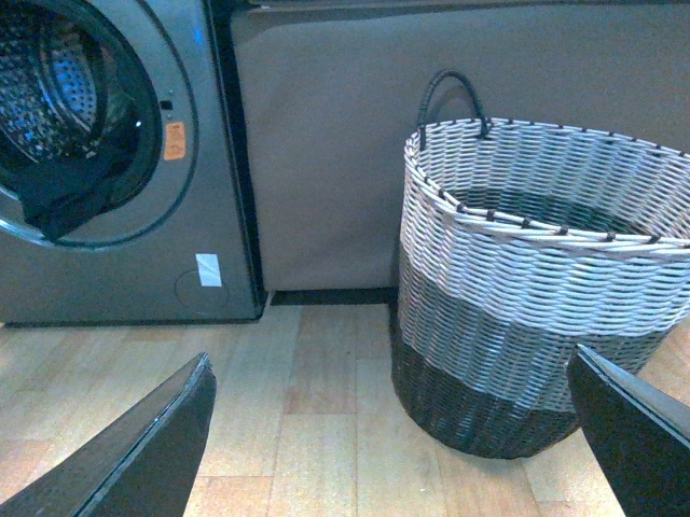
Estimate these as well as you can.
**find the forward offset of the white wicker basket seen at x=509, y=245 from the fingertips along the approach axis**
approximately 12.8 inches

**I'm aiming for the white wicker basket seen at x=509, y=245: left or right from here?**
right

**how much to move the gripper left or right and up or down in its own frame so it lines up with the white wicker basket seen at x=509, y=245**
right: 6.4 inches and down: 5.5 inches

